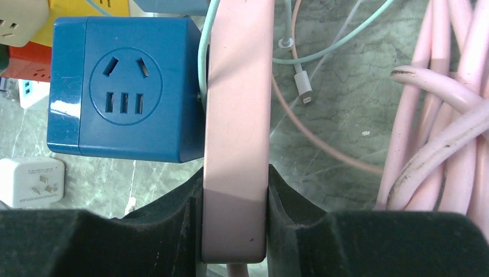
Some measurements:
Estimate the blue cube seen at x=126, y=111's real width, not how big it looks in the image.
63mm
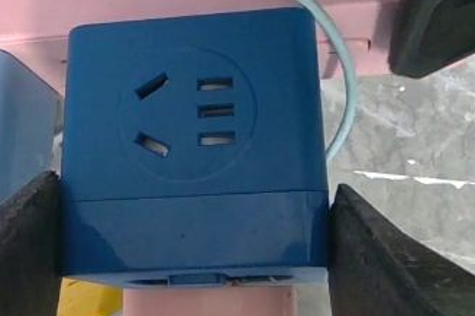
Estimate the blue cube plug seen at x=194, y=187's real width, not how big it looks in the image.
57mm
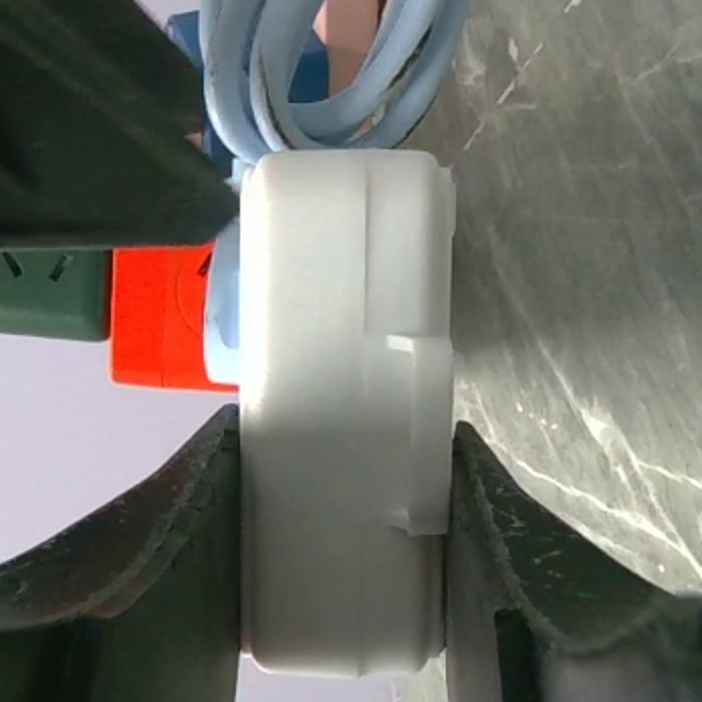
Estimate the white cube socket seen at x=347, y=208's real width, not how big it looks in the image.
29mm
